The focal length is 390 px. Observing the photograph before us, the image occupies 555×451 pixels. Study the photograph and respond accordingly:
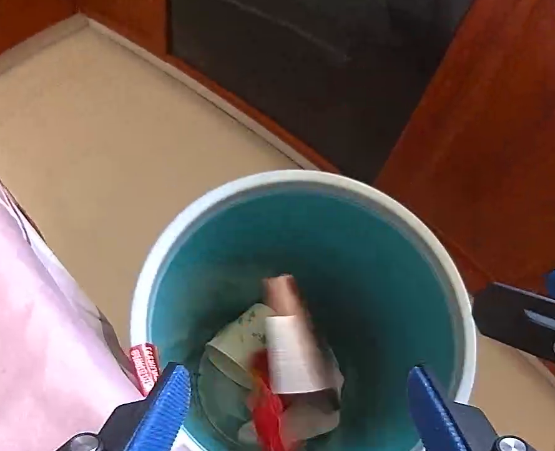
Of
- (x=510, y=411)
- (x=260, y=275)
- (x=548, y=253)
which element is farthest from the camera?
(x=510, y=411)

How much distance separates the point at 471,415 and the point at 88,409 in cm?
14.9

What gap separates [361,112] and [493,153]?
22.7 centimetres

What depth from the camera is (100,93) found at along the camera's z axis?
92.7cm

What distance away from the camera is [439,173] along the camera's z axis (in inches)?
22.37

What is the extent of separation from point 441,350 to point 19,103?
116.5 centimetres

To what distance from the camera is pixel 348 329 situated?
1.349 ft

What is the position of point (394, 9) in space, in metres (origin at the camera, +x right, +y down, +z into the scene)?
(0.152, -0.299, 0.446)

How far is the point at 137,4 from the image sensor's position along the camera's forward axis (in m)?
0.82

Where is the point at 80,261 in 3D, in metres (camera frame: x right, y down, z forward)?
(-0.388, 0.060, 0.681)

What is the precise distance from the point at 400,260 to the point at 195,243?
0.16 m

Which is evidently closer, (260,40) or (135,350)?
(135,350)

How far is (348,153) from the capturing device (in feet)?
2.27

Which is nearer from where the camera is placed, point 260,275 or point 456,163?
point 260,275

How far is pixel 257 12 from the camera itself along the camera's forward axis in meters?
0.62

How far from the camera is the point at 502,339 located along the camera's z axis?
10.6cm

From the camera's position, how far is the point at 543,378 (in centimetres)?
67.3

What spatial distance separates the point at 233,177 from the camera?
83.1 centimetres

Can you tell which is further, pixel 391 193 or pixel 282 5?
pixel 391 193

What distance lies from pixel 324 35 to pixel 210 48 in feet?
1.05

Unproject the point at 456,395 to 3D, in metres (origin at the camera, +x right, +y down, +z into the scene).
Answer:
(0.119, 0.110, 0.215)

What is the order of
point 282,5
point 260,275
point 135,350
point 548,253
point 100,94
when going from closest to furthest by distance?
point 135,350 < point 260,275 < point 548,253 < point 282,5 < point 100,94

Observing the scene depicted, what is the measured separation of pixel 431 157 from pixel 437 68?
0.493ft
